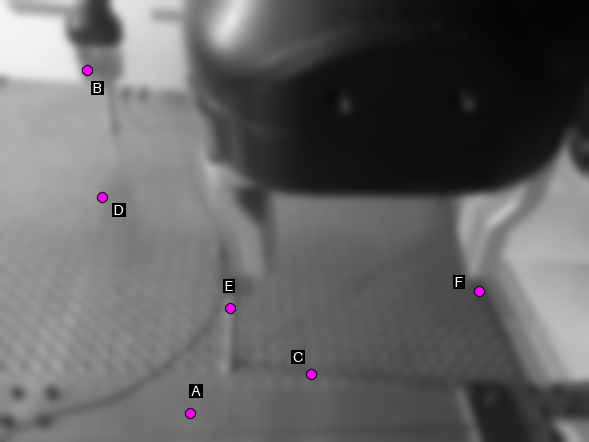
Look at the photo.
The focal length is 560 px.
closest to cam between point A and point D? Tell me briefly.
Point A, I think.
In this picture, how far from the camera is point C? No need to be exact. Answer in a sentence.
It's 59 centimetres away.
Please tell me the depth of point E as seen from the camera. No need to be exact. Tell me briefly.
Somewhere near 61 centimetres.
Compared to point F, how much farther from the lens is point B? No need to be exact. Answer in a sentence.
My estimate is 12 centimetres.
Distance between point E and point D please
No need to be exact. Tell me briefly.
30 centimetres or so.
